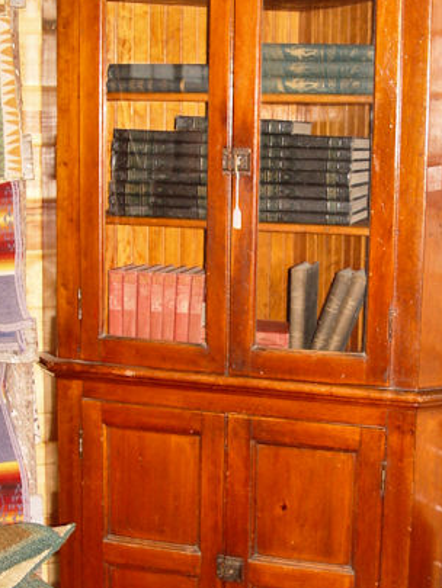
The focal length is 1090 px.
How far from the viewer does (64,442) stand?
2508mm

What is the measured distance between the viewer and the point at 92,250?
95.2 inches

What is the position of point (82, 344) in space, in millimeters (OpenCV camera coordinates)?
(-311, 114, 2455)

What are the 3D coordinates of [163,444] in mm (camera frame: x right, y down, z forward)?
(-128, 337, 2432)

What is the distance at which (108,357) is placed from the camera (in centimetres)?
244

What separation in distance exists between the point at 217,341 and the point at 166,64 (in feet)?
2.00

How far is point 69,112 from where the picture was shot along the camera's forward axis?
7.92ft

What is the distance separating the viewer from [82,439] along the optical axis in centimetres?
249

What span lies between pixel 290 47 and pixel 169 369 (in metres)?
0.73

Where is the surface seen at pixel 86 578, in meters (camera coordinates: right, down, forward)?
(-0.31, 0.66, 2.51)

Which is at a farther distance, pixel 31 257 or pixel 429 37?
pixel 31 257

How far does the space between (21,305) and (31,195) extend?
1.25 ft

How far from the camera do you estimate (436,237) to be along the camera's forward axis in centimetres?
223

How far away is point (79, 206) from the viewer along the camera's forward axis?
243cm

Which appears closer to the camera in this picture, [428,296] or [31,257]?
[428,296]

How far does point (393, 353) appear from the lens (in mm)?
2236

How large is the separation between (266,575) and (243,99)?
3.37ft

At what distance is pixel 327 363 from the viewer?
89.7 inches

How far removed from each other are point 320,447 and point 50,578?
2.70 feet

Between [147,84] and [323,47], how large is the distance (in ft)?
1.30
